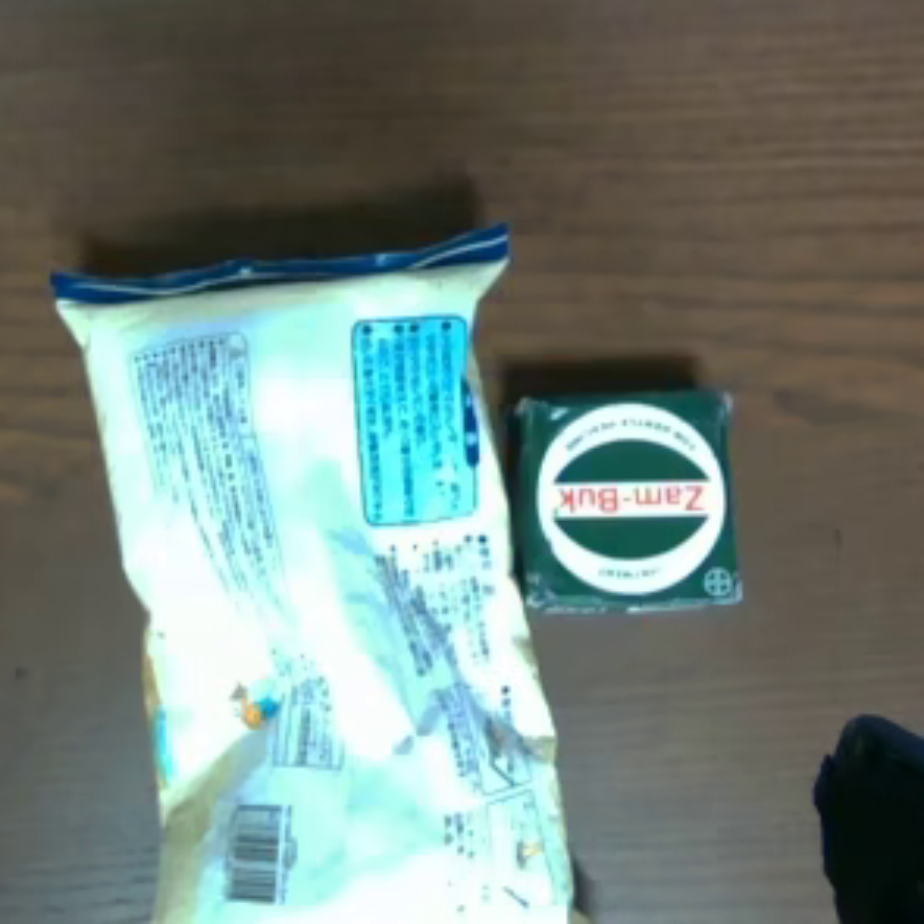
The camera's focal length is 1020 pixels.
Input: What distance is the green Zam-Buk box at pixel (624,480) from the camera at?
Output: 29.8 centimeters
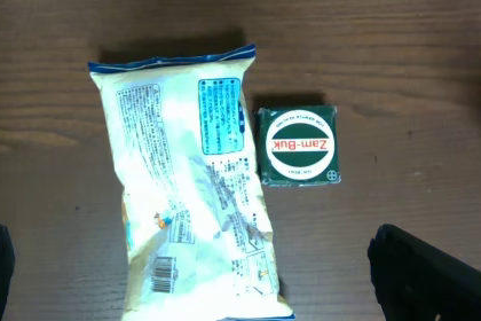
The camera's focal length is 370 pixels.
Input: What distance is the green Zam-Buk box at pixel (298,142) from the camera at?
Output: 29.8 centimeters
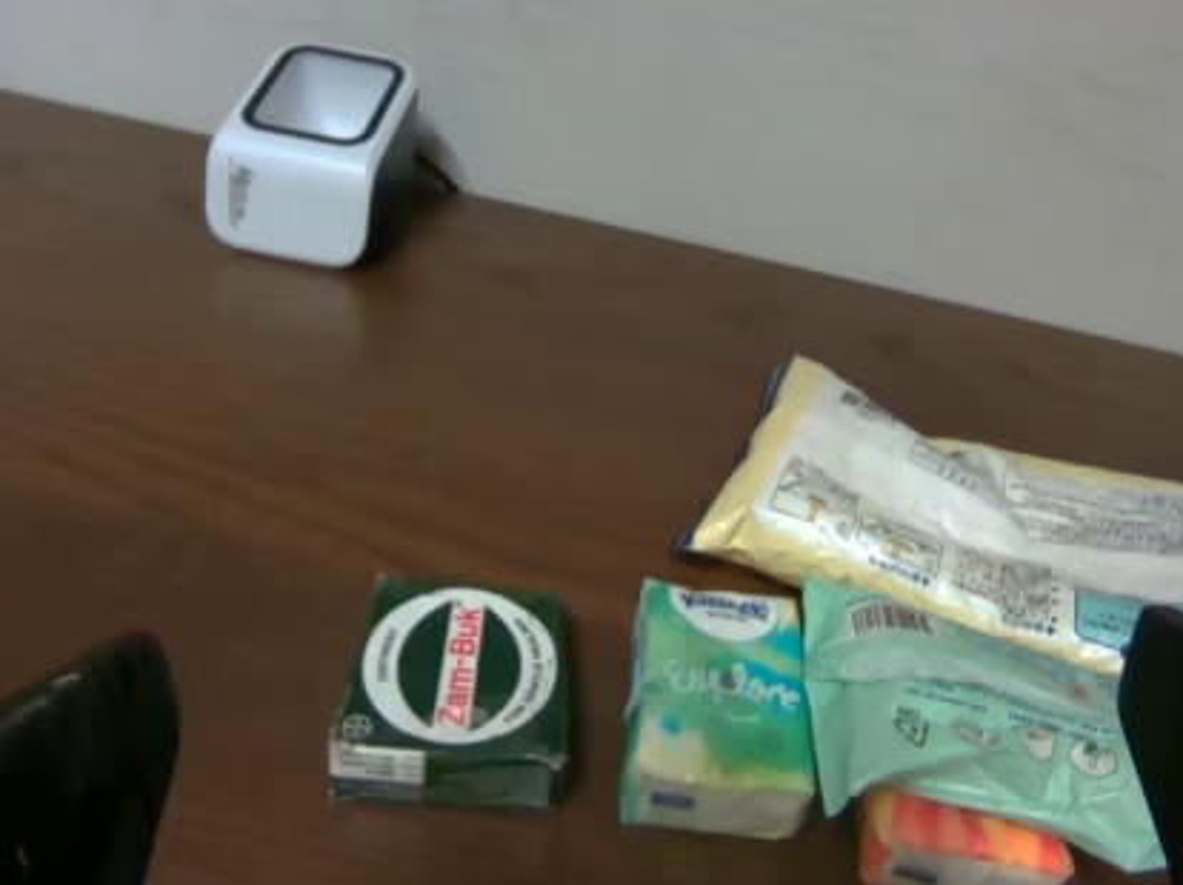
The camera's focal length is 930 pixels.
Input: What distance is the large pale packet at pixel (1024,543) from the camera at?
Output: 34.6 centimeters
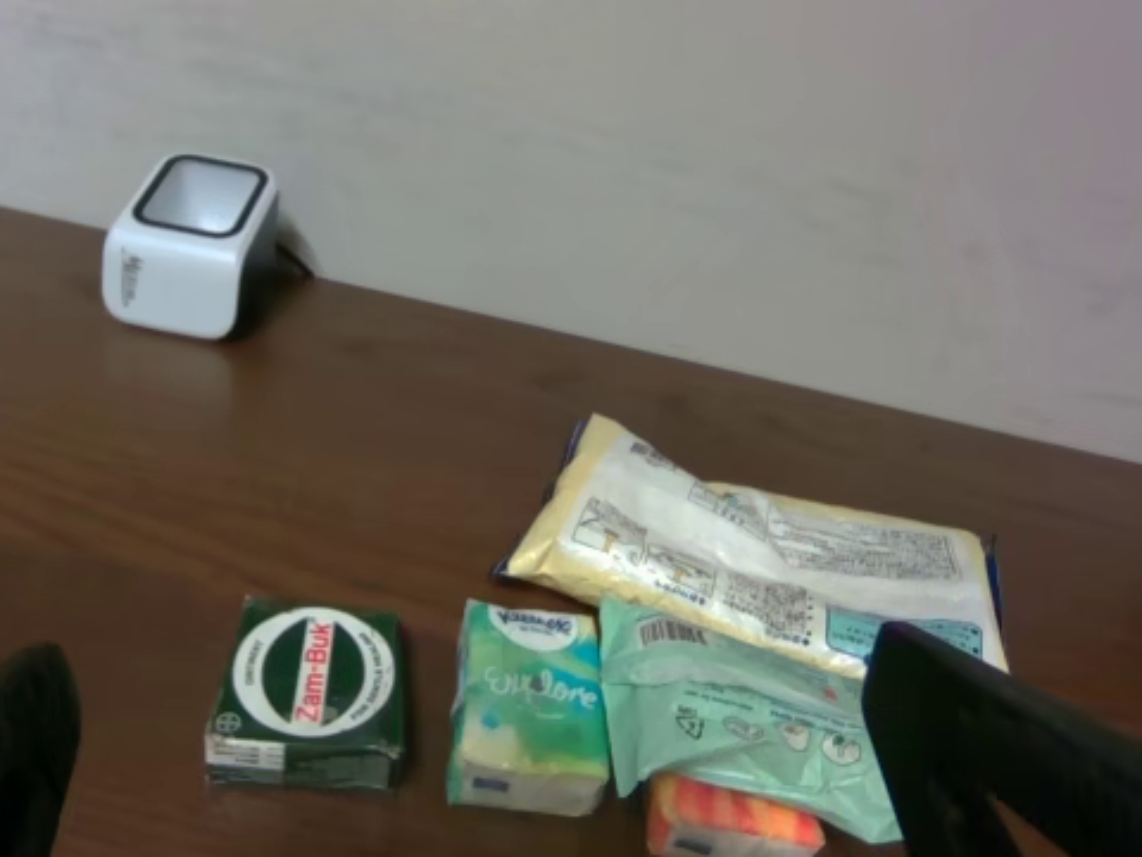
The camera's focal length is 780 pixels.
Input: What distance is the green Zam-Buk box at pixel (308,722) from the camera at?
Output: 24.7 centimeters
